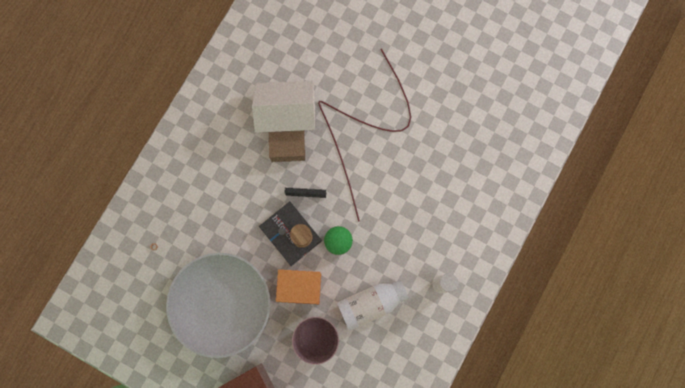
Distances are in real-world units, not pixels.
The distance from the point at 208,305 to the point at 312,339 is 6.3 inches.
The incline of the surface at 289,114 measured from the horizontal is 43 deg.
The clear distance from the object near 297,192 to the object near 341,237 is 1.9 inches.
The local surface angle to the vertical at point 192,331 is 48 deg.
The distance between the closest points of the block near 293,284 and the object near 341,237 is 1.3 inches.
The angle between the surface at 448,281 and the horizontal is 0 deg.
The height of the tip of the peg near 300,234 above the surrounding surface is 1.4 inches.
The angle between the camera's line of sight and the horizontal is 80 deg.
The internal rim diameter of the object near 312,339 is 2.4 inches.
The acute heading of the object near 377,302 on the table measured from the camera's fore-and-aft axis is 65 deg.
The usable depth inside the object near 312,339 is 3.5 inches.
